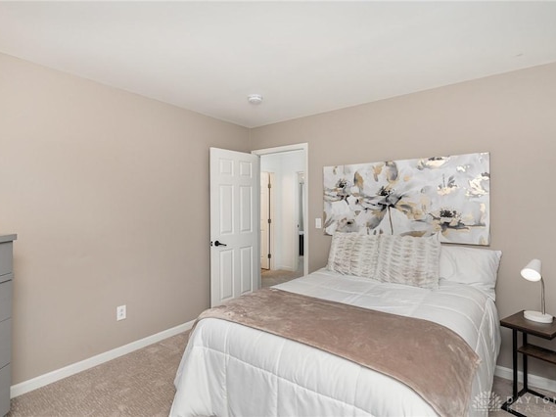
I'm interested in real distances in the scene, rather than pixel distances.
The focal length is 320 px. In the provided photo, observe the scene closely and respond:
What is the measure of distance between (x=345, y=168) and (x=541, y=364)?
7.41 feet

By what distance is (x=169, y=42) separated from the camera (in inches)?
80.0

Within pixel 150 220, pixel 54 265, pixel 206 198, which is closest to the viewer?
pixel 54 265

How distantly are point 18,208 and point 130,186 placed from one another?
2.88 feet

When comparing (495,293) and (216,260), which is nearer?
(495,293)

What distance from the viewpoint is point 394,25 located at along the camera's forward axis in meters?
1.90

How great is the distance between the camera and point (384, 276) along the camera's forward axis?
2607 mm

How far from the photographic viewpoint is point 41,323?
7.69 ft

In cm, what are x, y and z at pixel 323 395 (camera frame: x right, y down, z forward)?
(20, 81, 138)

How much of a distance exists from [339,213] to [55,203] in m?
2.62

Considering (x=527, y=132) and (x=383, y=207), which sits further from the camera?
(x=383, y=207)

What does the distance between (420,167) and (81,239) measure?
301cm

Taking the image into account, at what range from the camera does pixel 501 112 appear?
2581mm

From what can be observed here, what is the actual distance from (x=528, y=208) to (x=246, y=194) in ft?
9.09

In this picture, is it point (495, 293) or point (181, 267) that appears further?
point (181, 267)

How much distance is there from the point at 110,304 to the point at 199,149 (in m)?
1.83

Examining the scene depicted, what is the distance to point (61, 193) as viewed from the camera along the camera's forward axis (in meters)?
2.44

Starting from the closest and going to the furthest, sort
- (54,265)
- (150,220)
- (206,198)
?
(54,265), (150,220), (206,198)

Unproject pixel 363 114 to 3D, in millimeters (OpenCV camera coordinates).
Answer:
(886, -981, 3313)

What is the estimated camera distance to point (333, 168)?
3.50 metres

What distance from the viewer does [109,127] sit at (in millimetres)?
2756

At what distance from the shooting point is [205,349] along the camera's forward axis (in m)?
1.85

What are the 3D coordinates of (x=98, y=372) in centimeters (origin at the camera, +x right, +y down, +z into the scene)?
(-147, 134, 254)
